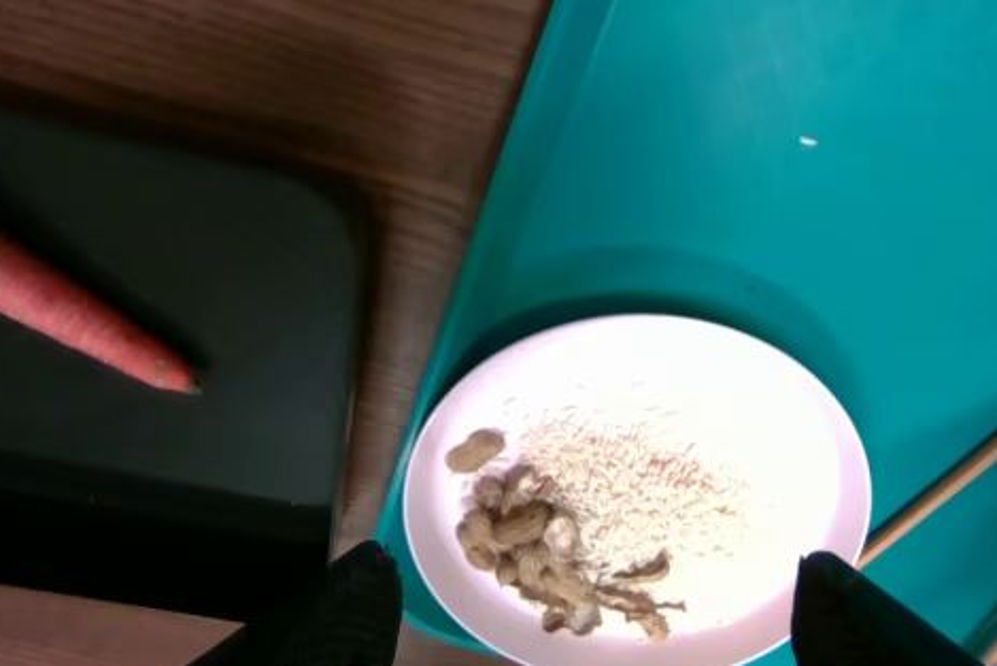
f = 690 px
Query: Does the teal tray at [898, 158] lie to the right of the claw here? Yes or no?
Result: Yes
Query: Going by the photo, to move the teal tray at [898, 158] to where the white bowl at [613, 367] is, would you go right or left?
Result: Left
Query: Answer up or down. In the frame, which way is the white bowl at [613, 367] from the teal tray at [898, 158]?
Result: Down
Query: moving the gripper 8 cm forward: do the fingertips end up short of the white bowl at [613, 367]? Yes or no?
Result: Yes
